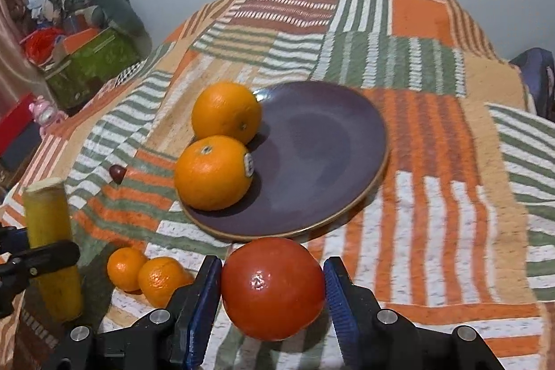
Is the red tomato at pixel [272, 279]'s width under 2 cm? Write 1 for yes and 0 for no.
0

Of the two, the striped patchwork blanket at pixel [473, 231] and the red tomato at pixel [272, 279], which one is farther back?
The striped patchwork blanket

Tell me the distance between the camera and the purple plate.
23.2 cm

